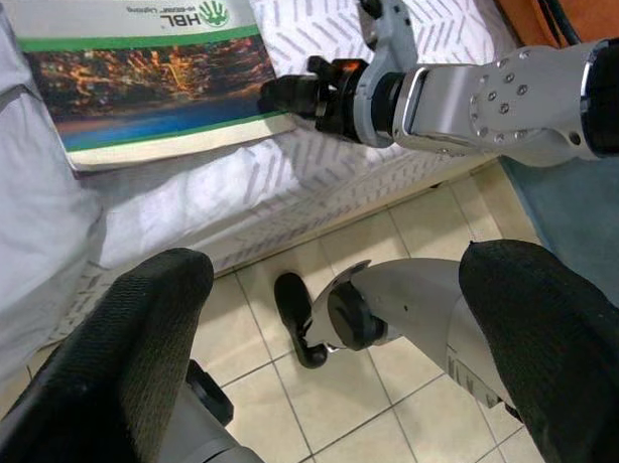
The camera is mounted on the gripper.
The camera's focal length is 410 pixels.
Operator: Is pixel (326,196) set back farther from the camera than pixel (252,30)? (Y/N)
Robot: Y
Operator: Pixel (354,176) further away than pixel (243,397)? (Y/N)
Robot: N
Operator: From this vantage point, how far off is pixel (281,273) in inches? Roughly is fine.
Robot: 32 inches
Operator: Camera-wise, pixel (611,107) or pixel (59,18), which is closer?
Robot: pixel (611,107)
Operator: Can you estimate how far pixel (59,18) is from pixel (326,196) in inches? Roughly is fine.
Robot: 12 inches
